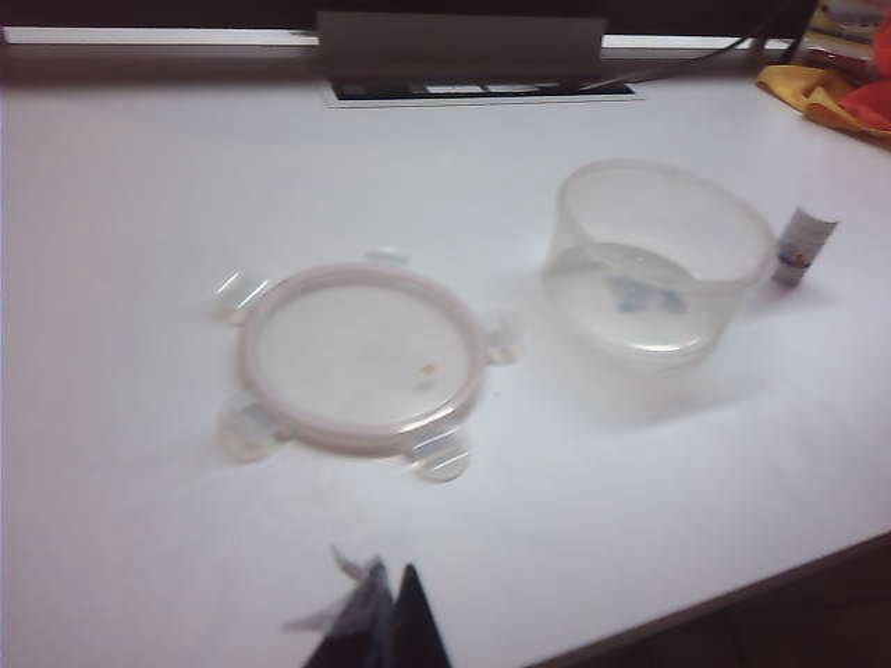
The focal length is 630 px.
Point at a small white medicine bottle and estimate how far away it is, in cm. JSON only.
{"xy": [805, 247], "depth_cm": 51.3}
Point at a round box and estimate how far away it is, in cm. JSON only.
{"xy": [660, 260], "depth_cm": 53.0}
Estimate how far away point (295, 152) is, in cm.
56.9
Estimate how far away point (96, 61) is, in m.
0.634
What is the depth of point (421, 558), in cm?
31.3
